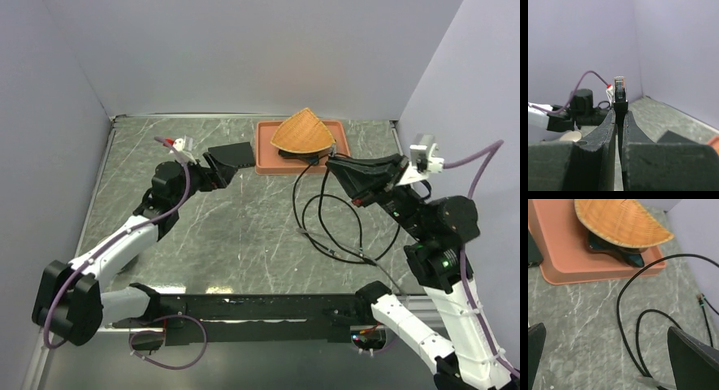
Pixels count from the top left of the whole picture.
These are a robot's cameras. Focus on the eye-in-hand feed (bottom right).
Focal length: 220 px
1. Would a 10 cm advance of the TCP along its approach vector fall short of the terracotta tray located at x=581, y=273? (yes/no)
yes
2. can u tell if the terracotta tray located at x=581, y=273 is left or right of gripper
left
